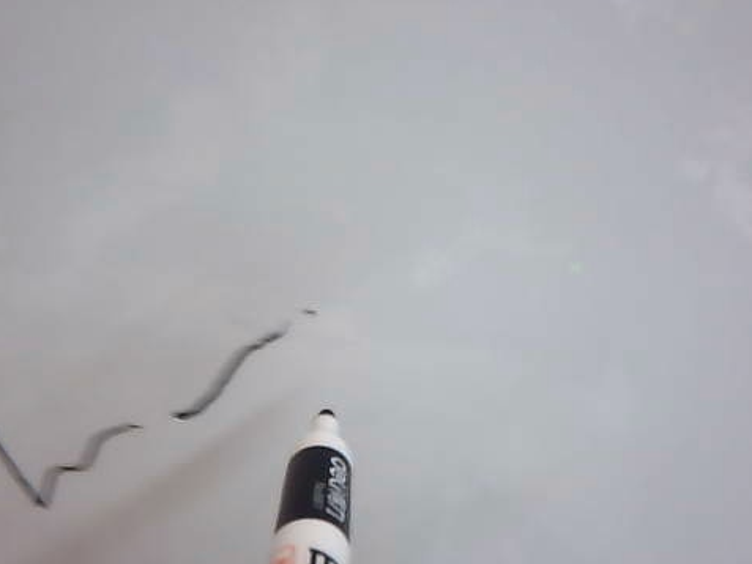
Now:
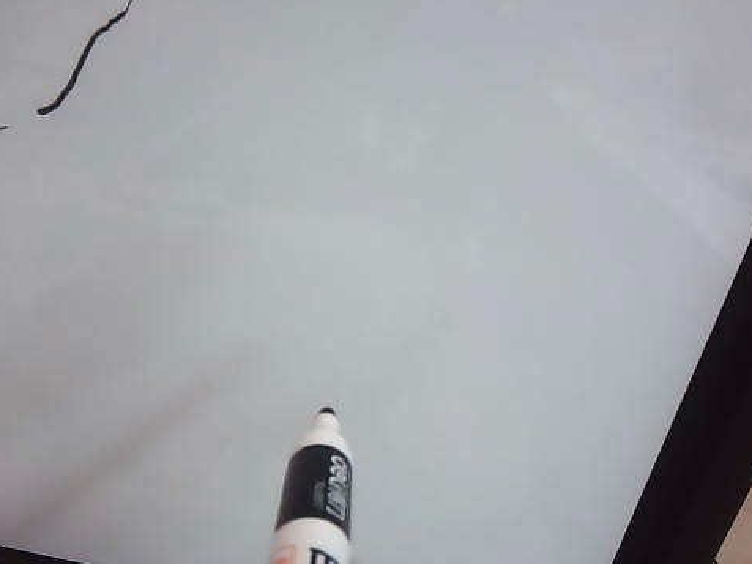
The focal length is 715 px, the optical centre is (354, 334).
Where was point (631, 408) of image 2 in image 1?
out of view
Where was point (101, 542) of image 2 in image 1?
out of view
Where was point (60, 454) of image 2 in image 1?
out of view
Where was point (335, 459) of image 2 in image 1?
on the gripper
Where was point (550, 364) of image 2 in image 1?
out of view
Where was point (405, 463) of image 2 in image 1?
out of view
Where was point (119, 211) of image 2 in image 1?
[256, 519]
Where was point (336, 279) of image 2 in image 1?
out of view
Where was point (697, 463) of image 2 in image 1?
out of view
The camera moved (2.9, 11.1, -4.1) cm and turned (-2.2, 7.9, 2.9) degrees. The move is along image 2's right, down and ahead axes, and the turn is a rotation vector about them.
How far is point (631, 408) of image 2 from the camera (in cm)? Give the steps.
Match in image 1: out of view, so can't triangulate
Estimated depth ~ 31.3 cm
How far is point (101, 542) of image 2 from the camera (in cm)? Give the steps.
Match in image 1: out of view, so can't triangulate
Estimated depth ~ 37.8 cm
